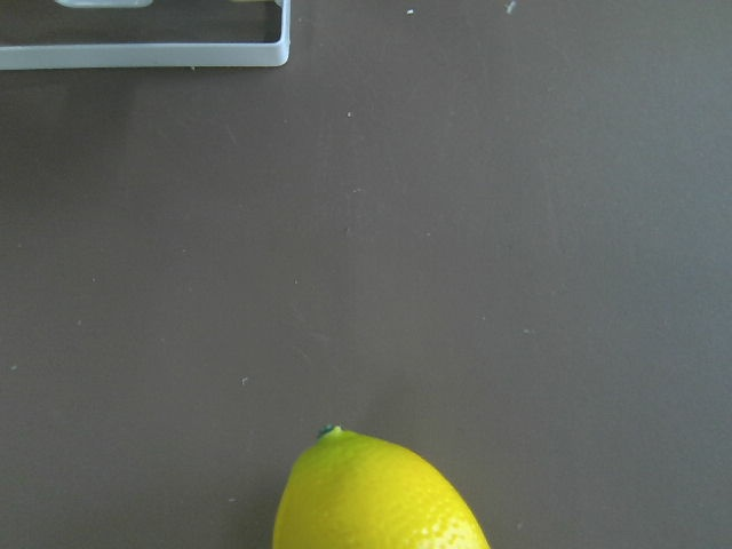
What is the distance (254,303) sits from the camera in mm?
215

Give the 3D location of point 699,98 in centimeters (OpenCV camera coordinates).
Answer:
(15.1, -8.1, 24.0)

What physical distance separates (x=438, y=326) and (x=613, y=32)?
0.531 feet

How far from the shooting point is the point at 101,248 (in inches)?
8.62

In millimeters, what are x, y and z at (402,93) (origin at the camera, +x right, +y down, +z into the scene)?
(16, -82, 238)

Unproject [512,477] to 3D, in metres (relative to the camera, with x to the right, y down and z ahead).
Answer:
(0.056, 0.076, 0.203)

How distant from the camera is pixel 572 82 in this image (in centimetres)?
24.0

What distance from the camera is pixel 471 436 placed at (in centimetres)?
20.6

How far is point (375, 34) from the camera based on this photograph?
0.800 feet

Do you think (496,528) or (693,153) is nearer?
(496,528)

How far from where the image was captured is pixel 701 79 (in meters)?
0.242

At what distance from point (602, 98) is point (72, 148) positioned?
0.767 feet

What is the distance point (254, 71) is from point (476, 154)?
10.6cm

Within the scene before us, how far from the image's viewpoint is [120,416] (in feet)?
0.671

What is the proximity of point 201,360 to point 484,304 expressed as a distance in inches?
4.54

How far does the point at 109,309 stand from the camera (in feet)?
0.700

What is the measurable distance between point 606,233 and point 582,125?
0.166ft

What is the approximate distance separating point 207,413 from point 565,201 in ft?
0.560

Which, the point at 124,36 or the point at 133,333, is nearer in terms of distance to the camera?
the point at 133,333

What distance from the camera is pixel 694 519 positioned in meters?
0.201
